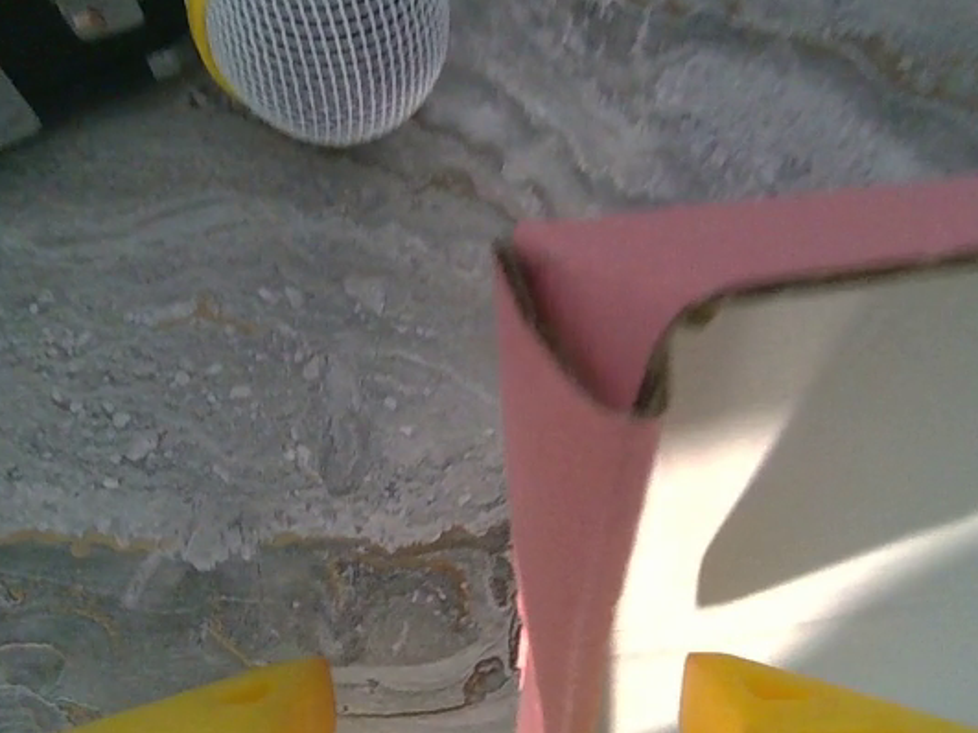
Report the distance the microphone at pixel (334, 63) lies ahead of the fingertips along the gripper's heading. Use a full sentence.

The approach-axis offset between the TCP and the microphone at pixel (334, 63) is 8.0 centimetres.

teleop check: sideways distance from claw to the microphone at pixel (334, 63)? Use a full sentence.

Taken left-right from the claw, the microphone at pixel (334, 63) is located 3.2 centimetres to the left.

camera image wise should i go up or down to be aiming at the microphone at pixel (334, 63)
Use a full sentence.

In the wrist camera image, pointing straight at the microphone at pixel (334, 63) requires the gripper to move up.

